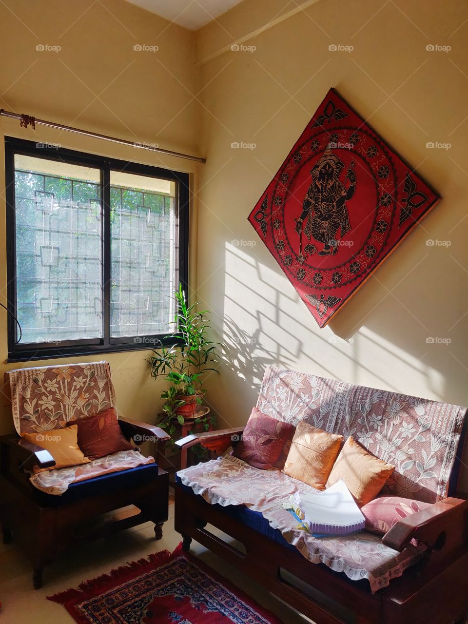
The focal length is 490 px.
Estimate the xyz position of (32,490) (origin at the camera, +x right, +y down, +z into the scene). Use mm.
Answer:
(-1068, 949, 2611)

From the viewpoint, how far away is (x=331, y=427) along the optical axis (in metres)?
2.79

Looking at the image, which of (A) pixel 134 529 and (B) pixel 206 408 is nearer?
(A) pixel 134 529

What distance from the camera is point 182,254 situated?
409 centimetres

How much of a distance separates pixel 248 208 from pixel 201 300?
3.00 feet

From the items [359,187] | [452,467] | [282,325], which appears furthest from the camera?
[282,325]

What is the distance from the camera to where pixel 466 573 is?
2215 mm

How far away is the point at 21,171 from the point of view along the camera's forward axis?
127 inches

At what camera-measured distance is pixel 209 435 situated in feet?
9.91

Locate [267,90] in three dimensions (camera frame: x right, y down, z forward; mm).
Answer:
(239, -1563, 3469)

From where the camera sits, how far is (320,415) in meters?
2.88

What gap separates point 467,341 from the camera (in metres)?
2.44

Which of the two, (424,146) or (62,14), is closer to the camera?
(424,146)

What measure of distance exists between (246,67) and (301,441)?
268 cm

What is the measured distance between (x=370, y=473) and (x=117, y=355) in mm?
2036

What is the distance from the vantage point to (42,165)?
10.8 ft

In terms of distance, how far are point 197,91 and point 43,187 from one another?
157cm

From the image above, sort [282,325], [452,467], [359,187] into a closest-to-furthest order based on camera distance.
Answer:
[452,467] → [359,187] → [282,325]

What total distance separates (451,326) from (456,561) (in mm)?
1089

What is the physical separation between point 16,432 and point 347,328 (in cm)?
210

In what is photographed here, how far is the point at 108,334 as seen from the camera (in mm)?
3623

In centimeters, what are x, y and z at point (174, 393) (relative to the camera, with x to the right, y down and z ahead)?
(-45, 62, 371)

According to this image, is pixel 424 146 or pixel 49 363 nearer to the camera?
pixel 424 146
